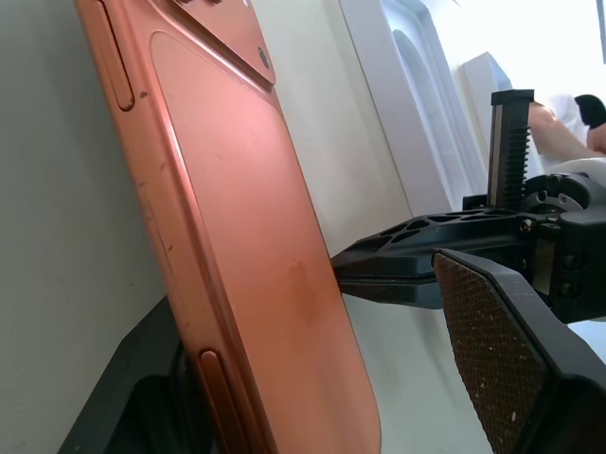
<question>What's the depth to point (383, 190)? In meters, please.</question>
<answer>0.222 m</answer>
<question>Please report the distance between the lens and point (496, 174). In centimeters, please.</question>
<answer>16.1 cm</answer>
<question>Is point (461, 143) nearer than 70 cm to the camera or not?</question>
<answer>yep</answer>
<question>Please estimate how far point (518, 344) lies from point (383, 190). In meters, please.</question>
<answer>0.165 m</answer>
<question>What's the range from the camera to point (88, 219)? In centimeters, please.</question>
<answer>8.6 cm</answer>
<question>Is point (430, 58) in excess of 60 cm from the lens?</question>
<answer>nope</answer>
